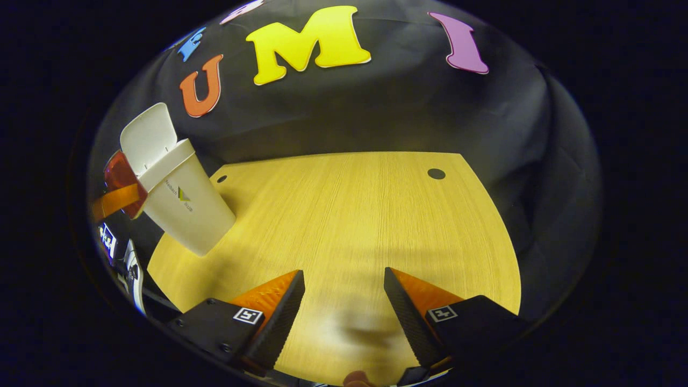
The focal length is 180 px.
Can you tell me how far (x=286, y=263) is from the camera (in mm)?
288

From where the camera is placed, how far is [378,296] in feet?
0.729

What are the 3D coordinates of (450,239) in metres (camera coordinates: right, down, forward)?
(0.199, 0.088, 0.269)

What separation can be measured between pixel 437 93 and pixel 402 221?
0.384 m

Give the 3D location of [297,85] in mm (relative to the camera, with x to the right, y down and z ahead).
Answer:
(-128, -351, 360)

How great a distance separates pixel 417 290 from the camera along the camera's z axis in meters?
0.100

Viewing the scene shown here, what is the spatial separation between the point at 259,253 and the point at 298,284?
23.4 cm

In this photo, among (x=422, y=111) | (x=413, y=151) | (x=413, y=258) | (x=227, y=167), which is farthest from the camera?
(x=227, y=167)

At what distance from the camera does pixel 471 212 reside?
0.301 meters

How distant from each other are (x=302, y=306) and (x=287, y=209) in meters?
0.249

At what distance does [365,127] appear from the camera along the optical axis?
1.463ft

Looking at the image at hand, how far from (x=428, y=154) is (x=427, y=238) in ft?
1.058

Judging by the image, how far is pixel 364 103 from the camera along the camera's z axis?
38.6cm

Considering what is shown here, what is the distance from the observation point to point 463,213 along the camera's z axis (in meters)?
0.304

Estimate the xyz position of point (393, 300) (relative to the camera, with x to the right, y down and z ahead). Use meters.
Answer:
(0.040, 0.095, 0.114)

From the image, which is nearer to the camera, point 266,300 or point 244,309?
point 244,309

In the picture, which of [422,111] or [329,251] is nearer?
[329,251]

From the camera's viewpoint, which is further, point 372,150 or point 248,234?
point 372,150

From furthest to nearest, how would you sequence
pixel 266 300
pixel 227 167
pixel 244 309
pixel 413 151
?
pixel 227 167 > pixel 413 151 > pixel 266 300 > pixel 244 309

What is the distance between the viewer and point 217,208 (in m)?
0.325

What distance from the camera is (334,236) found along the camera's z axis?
321 mm

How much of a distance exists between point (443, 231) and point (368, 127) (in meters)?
0.361

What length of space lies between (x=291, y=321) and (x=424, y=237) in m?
0.272
